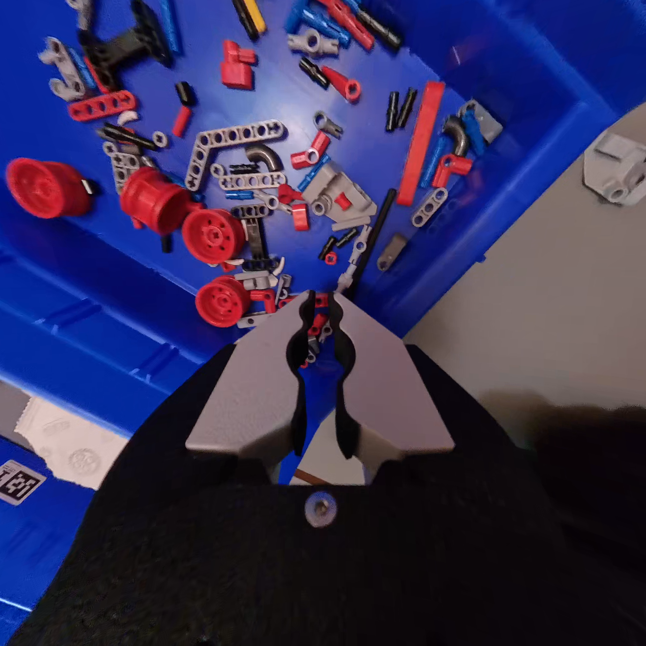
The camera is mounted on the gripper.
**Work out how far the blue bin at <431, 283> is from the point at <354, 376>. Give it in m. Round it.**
~0.07 metres

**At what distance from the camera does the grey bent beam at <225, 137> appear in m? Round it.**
~0.15 metres

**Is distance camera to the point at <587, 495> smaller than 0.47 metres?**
Yes

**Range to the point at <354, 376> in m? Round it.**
~0.08 metres

